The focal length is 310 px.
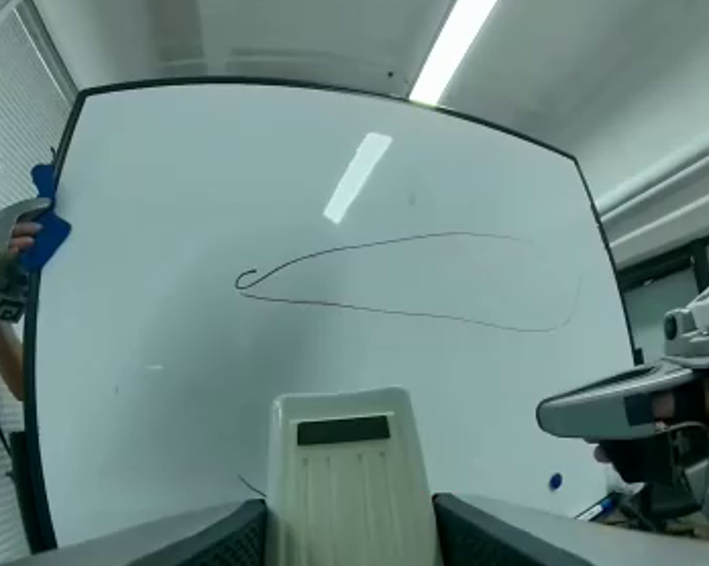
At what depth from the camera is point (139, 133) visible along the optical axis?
16.88 inches

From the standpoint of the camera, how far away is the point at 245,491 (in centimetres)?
28.3

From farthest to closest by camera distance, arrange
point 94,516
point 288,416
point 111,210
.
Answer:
1. point 111,210
2. point 94,516
3. point 288,416

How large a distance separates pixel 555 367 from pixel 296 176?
56.6 cm

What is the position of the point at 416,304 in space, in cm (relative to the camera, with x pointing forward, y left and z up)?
(46.0, -9.3, -3.0)

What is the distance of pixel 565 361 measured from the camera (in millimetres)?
527

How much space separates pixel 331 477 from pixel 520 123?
3.290m

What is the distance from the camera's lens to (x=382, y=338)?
16.47 inches

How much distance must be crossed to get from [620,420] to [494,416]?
318 mm

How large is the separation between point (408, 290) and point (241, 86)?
48.3 centimetres

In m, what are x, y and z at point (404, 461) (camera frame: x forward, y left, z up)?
(0.080, -0.016, -0.052)

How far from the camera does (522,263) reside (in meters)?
0.580

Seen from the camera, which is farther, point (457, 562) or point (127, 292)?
point (127, 292)

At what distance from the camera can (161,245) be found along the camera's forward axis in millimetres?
370

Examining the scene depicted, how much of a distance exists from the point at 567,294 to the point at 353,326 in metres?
0.498

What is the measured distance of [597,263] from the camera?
27.32 inches

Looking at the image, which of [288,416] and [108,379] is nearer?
[288,416]

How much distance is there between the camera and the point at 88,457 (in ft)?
0.783

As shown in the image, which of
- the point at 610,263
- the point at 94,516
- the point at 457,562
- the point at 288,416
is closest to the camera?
the point at 457,562

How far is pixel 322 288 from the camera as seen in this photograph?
0.420 metres

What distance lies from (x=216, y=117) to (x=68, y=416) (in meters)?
0.497

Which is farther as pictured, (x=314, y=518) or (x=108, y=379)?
(x=108, y=379)

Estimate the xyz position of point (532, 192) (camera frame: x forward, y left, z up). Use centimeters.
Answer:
(69.0, -41.6, 22.9)
